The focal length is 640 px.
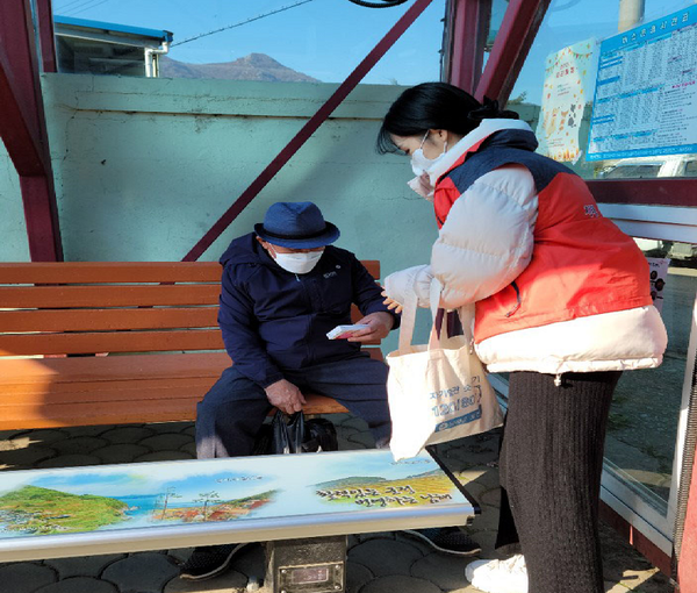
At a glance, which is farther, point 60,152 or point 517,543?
point 60,152

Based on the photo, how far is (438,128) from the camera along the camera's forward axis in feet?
6.25

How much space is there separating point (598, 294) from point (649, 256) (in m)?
0.94

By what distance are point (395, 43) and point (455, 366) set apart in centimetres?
280

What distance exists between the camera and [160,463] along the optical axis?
2.12 meters

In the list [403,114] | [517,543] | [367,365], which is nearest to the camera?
[403,114]

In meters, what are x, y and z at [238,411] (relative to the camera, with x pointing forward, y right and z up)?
(2.47, -0.42, -0.44)

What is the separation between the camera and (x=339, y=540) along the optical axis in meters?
1.93

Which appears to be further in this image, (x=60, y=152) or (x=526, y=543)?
(x=60, y=152)

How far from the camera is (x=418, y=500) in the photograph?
6.13ft

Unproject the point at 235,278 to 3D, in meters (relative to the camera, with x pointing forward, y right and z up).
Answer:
(2.66, -0.47, 0.07)

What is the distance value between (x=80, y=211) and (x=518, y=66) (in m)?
2.71

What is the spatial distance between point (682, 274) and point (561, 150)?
3.21 feet

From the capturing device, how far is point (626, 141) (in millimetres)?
2439

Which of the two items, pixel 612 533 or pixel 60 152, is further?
pixel 60 152

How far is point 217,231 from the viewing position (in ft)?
12.8

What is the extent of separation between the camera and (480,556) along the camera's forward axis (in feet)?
8.07

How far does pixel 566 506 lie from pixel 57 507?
140cm

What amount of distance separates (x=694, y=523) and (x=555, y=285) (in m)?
1.02

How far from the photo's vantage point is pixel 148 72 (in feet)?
13.3

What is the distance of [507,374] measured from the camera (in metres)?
3.64

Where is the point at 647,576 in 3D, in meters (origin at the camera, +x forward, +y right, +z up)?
(2.34, 1.09, -1.02)

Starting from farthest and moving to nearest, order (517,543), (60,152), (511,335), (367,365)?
(60,152)
(367,365)
(517,543)
(511,335)
